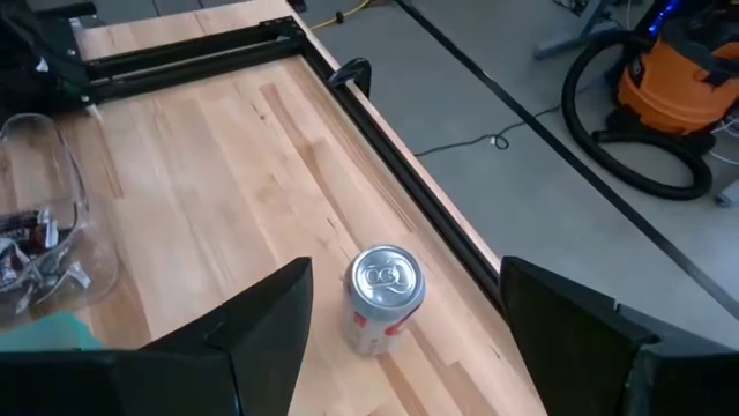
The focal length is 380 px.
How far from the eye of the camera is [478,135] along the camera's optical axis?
1797mm

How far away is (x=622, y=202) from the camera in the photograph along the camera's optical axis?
1672 mm

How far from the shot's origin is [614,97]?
2.01m

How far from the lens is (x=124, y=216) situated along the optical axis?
0.42 metres

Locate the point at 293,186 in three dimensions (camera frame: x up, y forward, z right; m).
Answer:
(0.026, 0.474, -0.105)

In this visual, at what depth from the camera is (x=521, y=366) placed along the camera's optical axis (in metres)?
0.38

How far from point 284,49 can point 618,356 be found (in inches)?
25.47

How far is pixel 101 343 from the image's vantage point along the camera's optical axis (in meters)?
0.35

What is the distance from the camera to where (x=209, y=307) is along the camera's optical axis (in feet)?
1.24

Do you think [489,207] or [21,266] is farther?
[489,207]

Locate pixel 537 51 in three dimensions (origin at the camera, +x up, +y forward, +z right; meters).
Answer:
(0.920, 2.193, 0.944)

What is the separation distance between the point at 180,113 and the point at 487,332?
489 millimetres

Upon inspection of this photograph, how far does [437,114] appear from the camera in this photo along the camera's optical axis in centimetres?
184.7

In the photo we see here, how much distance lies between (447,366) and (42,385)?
1.245 ft

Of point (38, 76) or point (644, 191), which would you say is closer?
point (38, 76)

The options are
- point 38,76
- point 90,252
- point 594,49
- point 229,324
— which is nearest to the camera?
point 229,324

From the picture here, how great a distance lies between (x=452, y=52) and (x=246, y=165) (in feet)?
6.47
